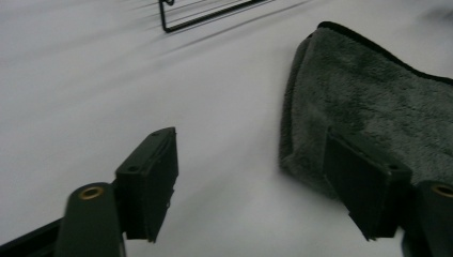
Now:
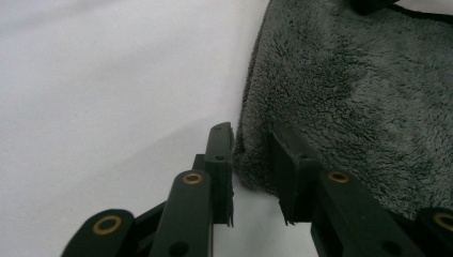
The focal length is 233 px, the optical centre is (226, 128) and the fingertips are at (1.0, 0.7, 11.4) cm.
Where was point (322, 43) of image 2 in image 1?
[341, 91]
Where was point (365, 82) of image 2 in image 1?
[374, 121]
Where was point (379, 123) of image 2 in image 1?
[390, 148]
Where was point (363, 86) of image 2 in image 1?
[373, 123]
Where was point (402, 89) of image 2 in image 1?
[405, 128]
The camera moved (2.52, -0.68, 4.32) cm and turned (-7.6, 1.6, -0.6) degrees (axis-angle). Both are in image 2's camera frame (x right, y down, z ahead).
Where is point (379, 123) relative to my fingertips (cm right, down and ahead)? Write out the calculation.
Same point in image 1: (390, 148)
Lens distortion: small
Corrected for the turn = (390, 148) rotated by (7.6, -1.6, 0.6) degrees = (380, 119)
Disparity in y = 119 - 123 = -4 px, too small to triangulate
Estimated depth ≈ 11.6 cm
Right of the camera = (x - centre x) · depth / focal length = (379 - 226) · 11.6 / 233 = 7.6 cm
Down from the camera = (y - centre y) · depth / focal length = (123 - 128) · 11.6 / 233 = -0.2 cm
Offset = (right, down, depth) - fingertips = (7.6, -0.2, 11.6) - (1.0, 0.7, 11.4) = (6.6, -0.9, 0.2) cm
If I closed now, would that point be between the fingertips? no
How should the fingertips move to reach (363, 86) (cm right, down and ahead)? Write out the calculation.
Same point in image 1: (373, 123)
Lens distortion: small
Corrected for the turn = (373, 123) rotated by (7.6, -1.6, 0.6) degrees = (366, 94)
Disparity in y = 94 - 86 = 8 px, too small to triangulate
Estimated depth ≈ 12.8 cm
Right of the camera = (x - centre x) · depth / focal length = (363 - 226) · 12.8 / 233 = 7.5 cm
Down from the camera = (y - centre y) · depth / focal length = (86 - 128) · 12.8 / 233 = -2.3 cm
Offset = (right, down, depth) - fingertips = (7.5, -2.3, 12.8) - (1.0, 0.7, 11.4) = (6.5, -3.0, 1.4) cm
If I closed now, would that point be between the fingertips? no
